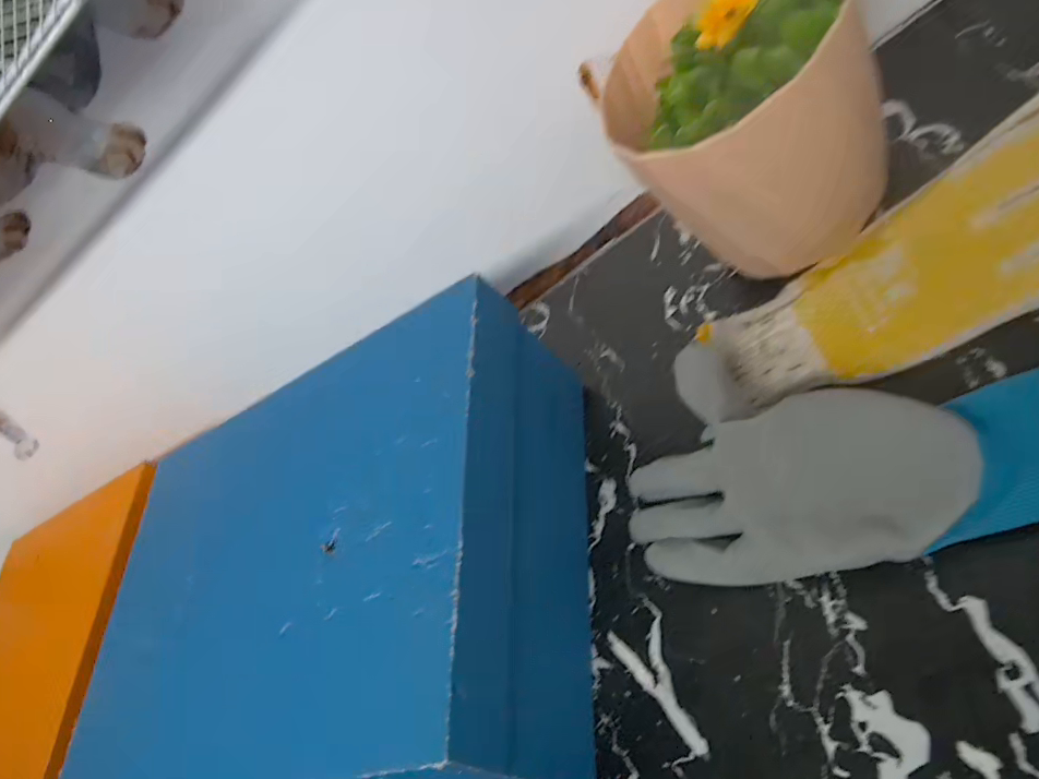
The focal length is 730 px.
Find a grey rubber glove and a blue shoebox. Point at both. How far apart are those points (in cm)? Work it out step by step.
Grey rubber glove: at (836, 482), depth: about 33.6 cm
Blue shoebox: at (348, 636), depth: about 35.5 cm
Gap across the image: about 23.9 cm
Depth gap = 35.5 - 33.6 = 1.9 cm
Total distance = sqrt(gap across the image^2 + depth gap^2) = sqrt(23.9^2 + 1.9^2) = 24.0 cm
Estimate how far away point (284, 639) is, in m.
0.386
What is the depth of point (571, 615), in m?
0.404
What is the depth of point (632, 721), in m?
0.378
